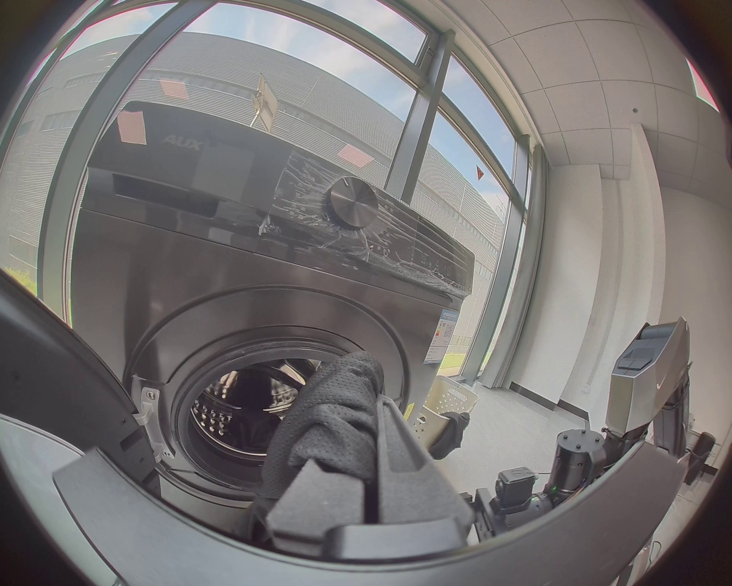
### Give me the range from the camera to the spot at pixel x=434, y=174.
1127 millimeters

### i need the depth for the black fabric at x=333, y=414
58 millimeters

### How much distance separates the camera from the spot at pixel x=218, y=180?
137 millimeters

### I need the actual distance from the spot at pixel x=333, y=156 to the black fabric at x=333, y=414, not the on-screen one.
1056 millimeters

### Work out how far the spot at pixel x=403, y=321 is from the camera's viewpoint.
300 millimeters

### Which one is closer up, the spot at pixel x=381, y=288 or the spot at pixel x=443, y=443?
the spot at pixel x=381, y=288

